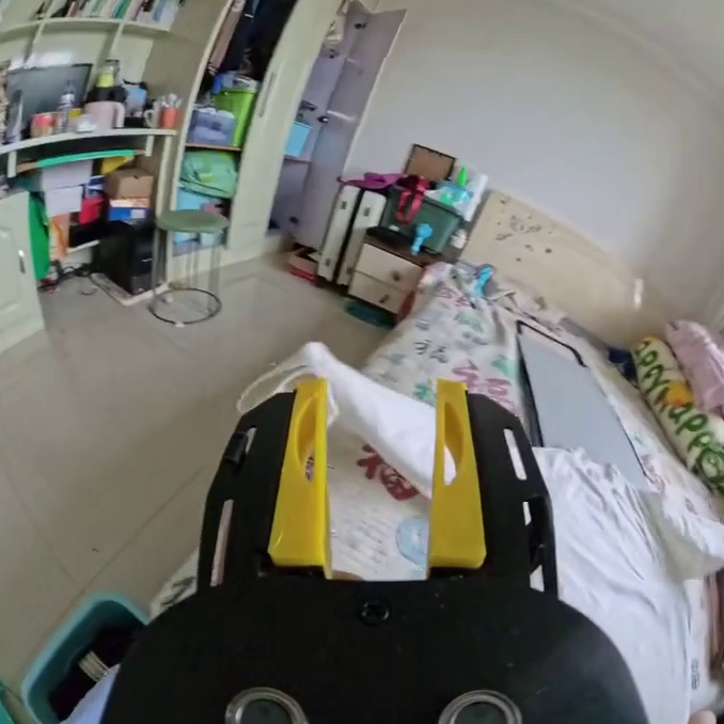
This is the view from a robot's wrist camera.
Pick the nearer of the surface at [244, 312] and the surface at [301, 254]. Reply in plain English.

Between the surface at [244, 312] and the surface at [301, 254], the one more in the foreground is the surface at [244, 312].

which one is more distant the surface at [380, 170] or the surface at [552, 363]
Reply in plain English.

Ranking the surface at [380, 170] and the surface at [552, 363] by depth, the farther comes out as the surface at [380, 170].

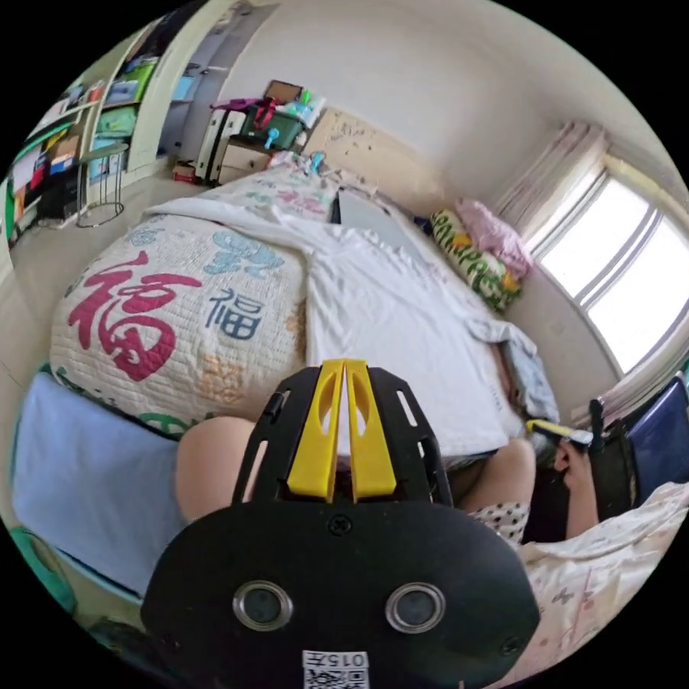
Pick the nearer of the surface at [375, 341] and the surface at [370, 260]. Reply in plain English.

Between the surface at [375, 341] and the surface at [370, 260], the one more in the foreground is the surface at [375, 341].

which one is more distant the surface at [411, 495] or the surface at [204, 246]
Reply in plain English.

Ranking the surface at [411, 495] and the surface at [204, 246] by depth, the farther comes out as the surface at [204, 246].

